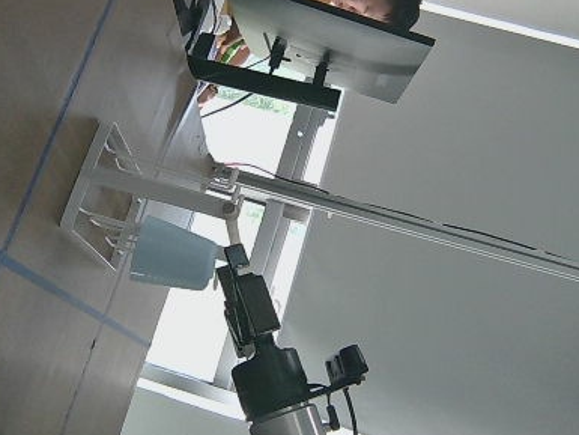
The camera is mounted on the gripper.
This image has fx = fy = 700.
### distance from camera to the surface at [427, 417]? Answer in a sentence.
The distance between the lens and the surface at [427, 417] is 2.52m.

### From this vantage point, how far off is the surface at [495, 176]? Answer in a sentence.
From the lens, the surface at [495, 176] is about 2.77m away.

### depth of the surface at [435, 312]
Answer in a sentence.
Seen from the camera, the surface at [435, 312] lies at a depth of 2.61m.

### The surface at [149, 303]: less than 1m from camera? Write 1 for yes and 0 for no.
0

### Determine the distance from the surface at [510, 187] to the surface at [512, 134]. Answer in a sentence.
The segment joining the surface at [510, 187] and the surface at [512, 134] has a length of 0.21m.

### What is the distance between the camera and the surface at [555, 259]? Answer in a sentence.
Relative to the camera, the surface at [555, 259] sits at a depth of 1.43m.

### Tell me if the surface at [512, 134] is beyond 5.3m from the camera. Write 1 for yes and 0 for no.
0

